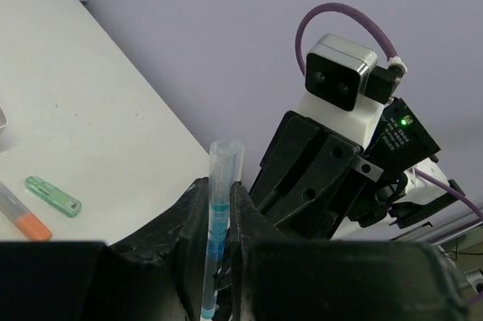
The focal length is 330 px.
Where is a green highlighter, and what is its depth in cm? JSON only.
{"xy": [57, 198], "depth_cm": 48.0}
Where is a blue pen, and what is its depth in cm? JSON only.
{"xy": [225, 152], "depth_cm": 13.5}
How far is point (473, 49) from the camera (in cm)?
60.9
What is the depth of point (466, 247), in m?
0.809
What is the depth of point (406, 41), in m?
0.646
